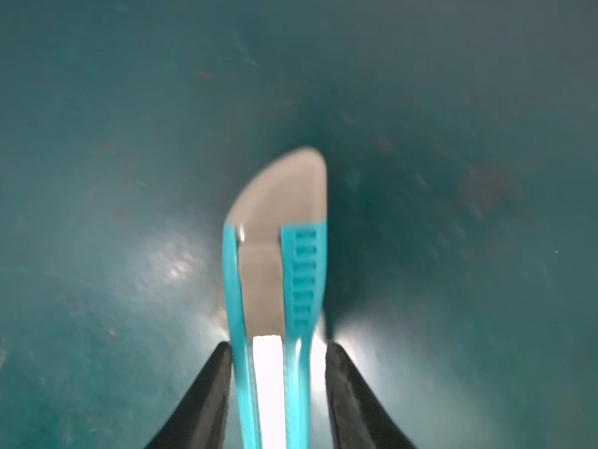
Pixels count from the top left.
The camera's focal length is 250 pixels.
Question: Which object lies further away from the lens, the slim teal plastic art knife at (274, 280) or the surface at (141, 377)?
(A) the surface at (141, 377) (B) the slim teal plastic art knife at (274, 280)
Answer: A

Question: From the camera, how far is the surface at (129, 294)?
(A) 9.6 centimetres (B) 3.6 centimetres (C) 15.6 centimetres (D) 5.9 centimetres
Answer: A

Question: Based on this photo, what's the distance between the dark green mat at (80, 194) and the slim teal plastic art knife at (274, 280)?
(A) 4.4 centimetres (B) 7.7 centimetres
Answer: B

